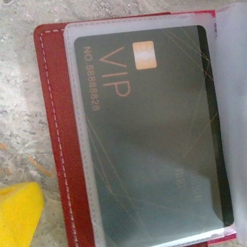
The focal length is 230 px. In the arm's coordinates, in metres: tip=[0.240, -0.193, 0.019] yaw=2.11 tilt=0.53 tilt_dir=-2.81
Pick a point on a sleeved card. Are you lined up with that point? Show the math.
Sleeved card: pixel (150, 139)
Where the gripper would land: (150, 195)
Offset right in the picture ≈ 0.000 m
Offset up in the picture ≈ 0.023 m
Picture right, in the arm's axes = (cos(yaw), sin(yaw)) = (cos(2.11), sin(2.11)) = (-0.513, 0.858)
Picture up, in the arm's axes = (-sin(yaw), cos(yaw)) = (-0.858, -0.513)
Move = offset right × picture right + offset up × picture up = 0.000 × (-0.513, 0.858) + 0.023 × (-0.858, -0.513) = (-0.020, -0.012) m
Target = tip + move = (0.240, -0.193) + (-0.020, -0.012) = (0.220, -0.205) m
Length of the move = √((-0.020)² + (-0.012)²) = 0.023 m
Lined up (within 0.02 m)? 0.023 ≥ 0.02, so no
